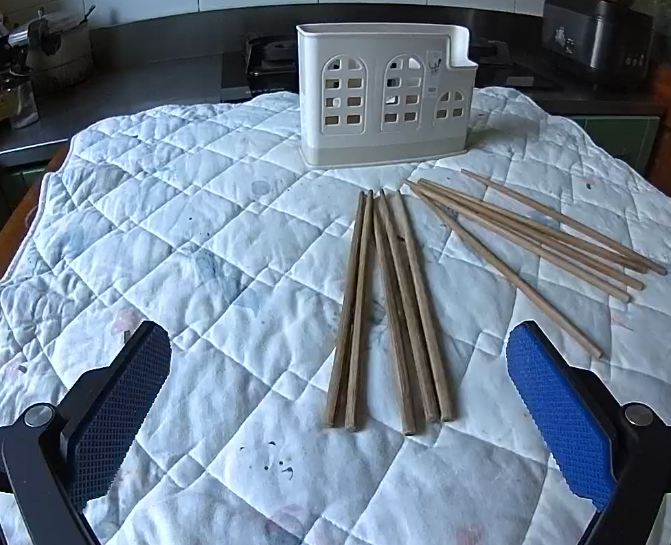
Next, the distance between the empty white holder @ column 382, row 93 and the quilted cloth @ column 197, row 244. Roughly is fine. 0.23 meters
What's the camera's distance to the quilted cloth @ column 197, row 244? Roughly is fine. 0.34 meters
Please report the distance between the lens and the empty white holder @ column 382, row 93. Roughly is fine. 0.39 meters
